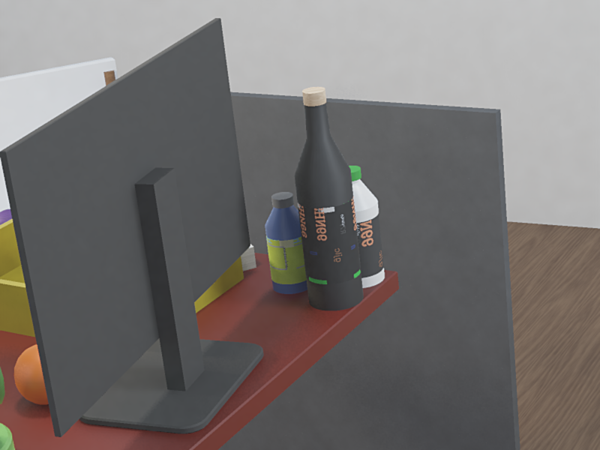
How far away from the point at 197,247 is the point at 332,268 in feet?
0.66

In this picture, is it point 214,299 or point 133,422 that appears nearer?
point 133,422

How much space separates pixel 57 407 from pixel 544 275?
279.4 cm

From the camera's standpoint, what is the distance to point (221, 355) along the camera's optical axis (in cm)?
179.9

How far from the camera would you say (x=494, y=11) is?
4280 millimetres

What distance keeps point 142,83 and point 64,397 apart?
1.253 feet

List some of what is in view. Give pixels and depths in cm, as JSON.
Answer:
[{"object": "monitor", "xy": [134, 242], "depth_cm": 163.7}]

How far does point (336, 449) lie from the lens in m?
2.67

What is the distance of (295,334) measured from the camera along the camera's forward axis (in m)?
1.85

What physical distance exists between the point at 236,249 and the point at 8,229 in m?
0.43

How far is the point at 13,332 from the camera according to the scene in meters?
1.96

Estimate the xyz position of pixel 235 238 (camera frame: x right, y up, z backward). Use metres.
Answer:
(-0.087, -0.019, -1.902)

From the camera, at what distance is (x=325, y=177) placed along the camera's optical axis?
6.042 ft

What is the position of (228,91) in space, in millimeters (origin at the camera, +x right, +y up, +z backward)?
(-95, 176, -1862)

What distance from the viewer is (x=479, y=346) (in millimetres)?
2413

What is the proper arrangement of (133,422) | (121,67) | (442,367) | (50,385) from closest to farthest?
1. (50,385)
2. (133,422)
3. (442,367)
4. (121,67)

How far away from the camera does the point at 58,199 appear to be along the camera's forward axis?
1.48 m

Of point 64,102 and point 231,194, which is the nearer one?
point 231,194
